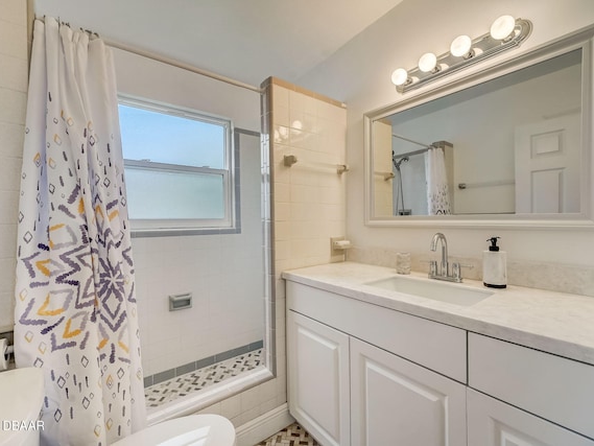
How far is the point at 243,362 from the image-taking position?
7.17ft

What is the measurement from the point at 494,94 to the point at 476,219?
1.84 ft

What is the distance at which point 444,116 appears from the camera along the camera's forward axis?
4.44 feet

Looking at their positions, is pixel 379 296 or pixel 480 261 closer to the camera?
pixel 379 296

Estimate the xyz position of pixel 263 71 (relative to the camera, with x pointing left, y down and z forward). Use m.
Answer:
(0.27, -1.20, 2.07)

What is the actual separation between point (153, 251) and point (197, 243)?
31cm

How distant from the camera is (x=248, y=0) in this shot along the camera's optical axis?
141cm

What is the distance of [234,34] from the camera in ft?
5.42

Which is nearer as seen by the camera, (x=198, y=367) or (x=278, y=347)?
(x=278, y=347)

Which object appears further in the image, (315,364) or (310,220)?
(310,220)

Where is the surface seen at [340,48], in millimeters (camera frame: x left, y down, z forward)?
(-305, -1217, 1835)

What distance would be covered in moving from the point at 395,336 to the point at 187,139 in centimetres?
199

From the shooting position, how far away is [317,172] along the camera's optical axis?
170 cm

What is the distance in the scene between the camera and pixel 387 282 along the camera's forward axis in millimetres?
1372

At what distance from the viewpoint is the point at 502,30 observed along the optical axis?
1095mm

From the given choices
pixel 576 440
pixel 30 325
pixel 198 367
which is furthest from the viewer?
pixel 198 367

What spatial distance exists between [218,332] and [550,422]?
6.66ft

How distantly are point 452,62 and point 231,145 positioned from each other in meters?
1.65

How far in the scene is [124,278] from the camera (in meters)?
1.04

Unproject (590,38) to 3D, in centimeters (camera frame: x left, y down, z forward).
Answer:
(-105, -66, 95)

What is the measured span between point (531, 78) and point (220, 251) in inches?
82.8

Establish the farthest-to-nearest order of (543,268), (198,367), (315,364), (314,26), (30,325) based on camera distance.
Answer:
(198,367)
(314,26)
(315,364)
(543,268)
(30,325)

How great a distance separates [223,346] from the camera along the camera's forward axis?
220cm
